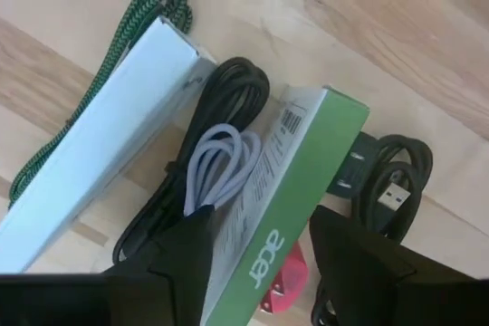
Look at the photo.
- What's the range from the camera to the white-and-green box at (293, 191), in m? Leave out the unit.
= 0.093
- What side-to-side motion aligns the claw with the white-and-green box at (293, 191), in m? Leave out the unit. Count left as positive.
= -0.008
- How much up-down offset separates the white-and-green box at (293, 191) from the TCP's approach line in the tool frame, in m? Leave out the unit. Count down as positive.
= -0.015
